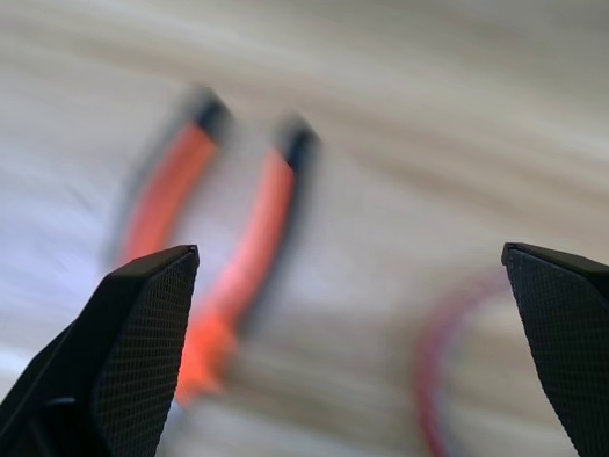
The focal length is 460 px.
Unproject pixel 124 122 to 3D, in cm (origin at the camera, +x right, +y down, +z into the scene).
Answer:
(-7.3, -4.3, 18.4)

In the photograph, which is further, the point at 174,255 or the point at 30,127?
the point at 30,127

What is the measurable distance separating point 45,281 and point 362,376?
120 mm

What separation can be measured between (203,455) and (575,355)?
123mm

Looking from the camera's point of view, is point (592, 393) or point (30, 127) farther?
point (30, 127)

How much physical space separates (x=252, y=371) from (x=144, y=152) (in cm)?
9.5

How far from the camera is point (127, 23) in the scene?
0.199m

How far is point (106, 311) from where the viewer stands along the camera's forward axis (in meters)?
0.068

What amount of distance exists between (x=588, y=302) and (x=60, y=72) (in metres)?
0.203

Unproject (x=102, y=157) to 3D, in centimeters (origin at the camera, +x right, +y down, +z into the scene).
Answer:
(-8.0, -2.8, 17.9)

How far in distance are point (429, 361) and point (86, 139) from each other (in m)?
0.160

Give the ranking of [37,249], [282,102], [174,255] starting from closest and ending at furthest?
[174,255] → [37,249] → [282,102]

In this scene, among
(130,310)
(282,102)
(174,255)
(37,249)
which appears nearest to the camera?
(130,310)

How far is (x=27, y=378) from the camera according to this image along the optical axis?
62mm

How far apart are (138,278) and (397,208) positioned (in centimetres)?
13.0

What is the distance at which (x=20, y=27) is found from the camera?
0.193 metres

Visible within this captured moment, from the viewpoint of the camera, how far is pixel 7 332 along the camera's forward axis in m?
0.159

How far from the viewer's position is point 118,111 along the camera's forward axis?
7.31 inches

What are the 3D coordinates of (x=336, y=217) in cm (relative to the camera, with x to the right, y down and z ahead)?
(1.3, -0.4, 18.2)

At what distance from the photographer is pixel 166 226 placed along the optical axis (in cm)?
17.2

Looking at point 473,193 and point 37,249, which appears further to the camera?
point 473,193

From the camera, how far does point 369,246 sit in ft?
0.594

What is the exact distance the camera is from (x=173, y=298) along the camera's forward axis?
0.290ft
